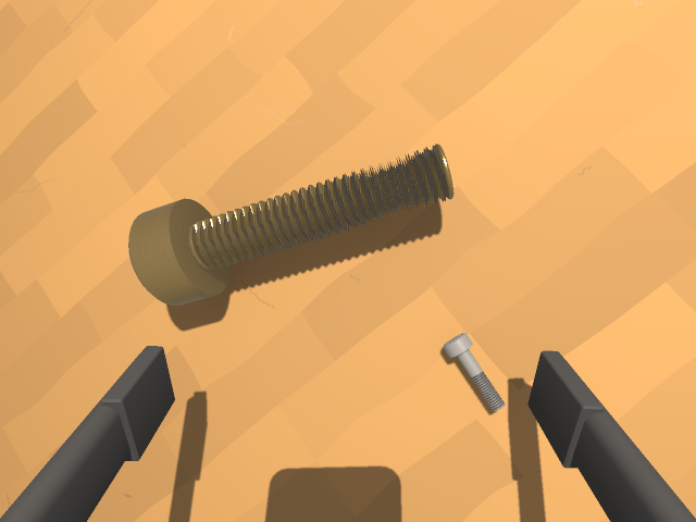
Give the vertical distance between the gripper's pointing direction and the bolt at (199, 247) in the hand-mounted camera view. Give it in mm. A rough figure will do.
28mm up
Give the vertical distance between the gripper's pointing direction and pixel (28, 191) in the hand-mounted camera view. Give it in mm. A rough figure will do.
35mm up
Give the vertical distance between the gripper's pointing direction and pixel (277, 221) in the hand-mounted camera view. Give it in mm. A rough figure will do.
38mm up
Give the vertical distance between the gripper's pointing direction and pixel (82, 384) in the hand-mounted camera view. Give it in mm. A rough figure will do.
41mm down
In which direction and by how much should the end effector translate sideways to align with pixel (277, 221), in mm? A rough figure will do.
26mm left
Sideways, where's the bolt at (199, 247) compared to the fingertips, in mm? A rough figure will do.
54mm left
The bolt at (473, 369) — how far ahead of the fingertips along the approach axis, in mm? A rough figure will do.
Approximately 15mm
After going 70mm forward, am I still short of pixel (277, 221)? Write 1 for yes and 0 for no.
0
